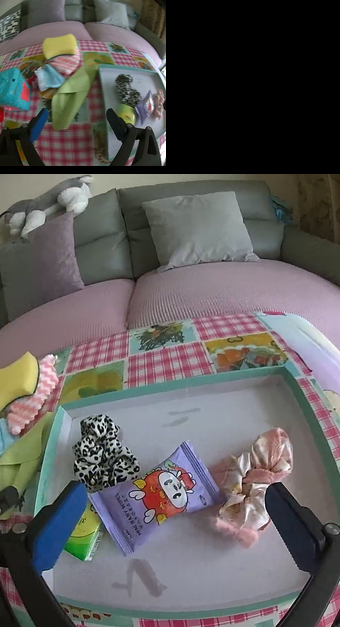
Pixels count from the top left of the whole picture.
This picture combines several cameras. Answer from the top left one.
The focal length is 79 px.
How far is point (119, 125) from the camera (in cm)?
7.0
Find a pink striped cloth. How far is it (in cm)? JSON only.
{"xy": [69, 62], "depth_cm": 21.5}
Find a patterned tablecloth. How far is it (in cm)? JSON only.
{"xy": [64, 140], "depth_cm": 13.7}
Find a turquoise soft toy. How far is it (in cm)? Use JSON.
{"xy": [10, 89], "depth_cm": 10.1}
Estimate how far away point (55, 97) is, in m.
0.160
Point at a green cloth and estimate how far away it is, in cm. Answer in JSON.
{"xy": [69, 94], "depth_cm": 17.5}
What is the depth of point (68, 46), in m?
0.191
